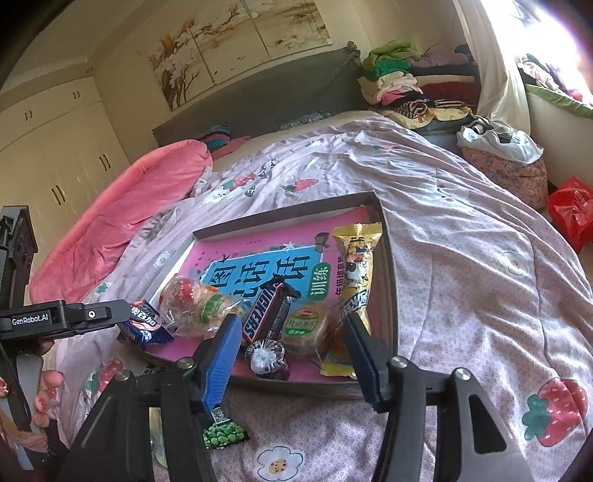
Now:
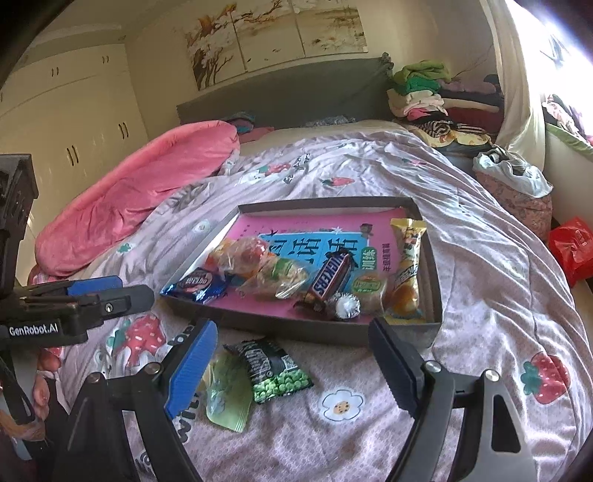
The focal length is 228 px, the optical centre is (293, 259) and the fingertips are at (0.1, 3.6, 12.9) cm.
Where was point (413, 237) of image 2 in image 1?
[358, 252]
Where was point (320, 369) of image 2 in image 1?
[256, 421]
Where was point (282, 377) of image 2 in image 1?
[213, 431]
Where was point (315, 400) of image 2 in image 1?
[250, 456]
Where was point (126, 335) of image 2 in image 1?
[99, 379]
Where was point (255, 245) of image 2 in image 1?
[180, 286]
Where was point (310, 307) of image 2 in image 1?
[243, 351]
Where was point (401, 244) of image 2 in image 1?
[345, 262]
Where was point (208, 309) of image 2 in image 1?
[152, 357]
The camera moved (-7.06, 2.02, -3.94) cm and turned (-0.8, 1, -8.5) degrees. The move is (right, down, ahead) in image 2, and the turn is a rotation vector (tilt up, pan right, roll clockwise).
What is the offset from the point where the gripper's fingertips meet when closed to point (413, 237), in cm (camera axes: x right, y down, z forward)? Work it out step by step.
In image 1: (358, 252)
Lens distortion: too large to triangulate
Depth ≈ 19.7 cm
Right of the camera ≈ 11.4 cm
Down from the camera ≈ -2.0 cm
From the fingertips = (right, down, depth) - fingertips = (11.4, -2.0, 19.7) - (0.1, 3.6, 12.9) = (11.3, -5.6, 6.8) cm
Between the fingers? no
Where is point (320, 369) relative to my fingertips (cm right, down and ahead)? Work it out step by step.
In image 1: (256, 421)
Lens distortion: too large to triangulate
Depth ≈ 17.9 cm
Right of the camera ≈ 2.3 cm
Down from the camera ≈ 9.4 cm
From the fingertips = (right, down, depth) - fingertips = (2.3, 9.4, 17.9) - (0.1, 3.6, 12.9) = (2.2, 5.8, 5.0) cm
Between the fingers? no
